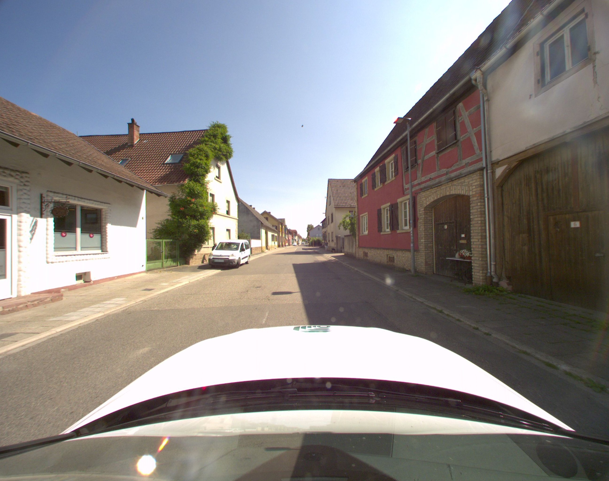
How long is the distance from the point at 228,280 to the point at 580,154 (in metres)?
10.4

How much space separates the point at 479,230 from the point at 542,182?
1.71 m

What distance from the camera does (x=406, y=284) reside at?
7.64m

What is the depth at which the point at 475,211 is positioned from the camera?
6576 millimetres

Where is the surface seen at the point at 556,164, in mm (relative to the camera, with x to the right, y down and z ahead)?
(5352, -1595, 4934)

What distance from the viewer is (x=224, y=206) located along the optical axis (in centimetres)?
2038

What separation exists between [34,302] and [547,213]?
12322 mm

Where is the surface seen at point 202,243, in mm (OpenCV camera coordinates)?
(-7734, 325, 16555)

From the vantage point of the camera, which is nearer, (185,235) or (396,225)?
(396,225)

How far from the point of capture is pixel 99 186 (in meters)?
8.67

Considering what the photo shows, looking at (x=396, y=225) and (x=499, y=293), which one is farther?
(x=396, y=225)

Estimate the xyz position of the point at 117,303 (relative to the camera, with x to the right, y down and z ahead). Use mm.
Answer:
(-5010, 1662, 5970)

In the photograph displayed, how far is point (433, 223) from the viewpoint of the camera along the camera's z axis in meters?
9.15

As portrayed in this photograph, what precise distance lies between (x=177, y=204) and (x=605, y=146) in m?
17.3

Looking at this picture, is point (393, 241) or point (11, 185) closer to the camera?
point (11, 185)

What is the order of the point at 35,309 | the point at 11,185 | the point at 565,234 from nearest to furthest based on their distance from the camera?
the point at 565,234, the point at 35,309, the point at 11,185

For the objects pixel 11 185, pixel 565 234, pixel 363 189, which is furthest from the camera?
pixel 363 189

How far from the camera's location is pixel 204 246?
55.2 ft

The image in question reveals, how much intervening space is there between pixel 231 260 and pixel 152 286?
5.33m

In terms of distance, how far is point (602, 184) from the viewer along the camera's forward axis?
4.22 m

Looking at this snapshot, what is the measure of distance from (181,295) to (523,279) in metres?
9.29

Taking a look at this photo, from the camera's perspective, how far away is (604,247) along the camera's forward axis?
4188 mm

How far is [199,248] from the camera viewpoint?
1599 centimetres
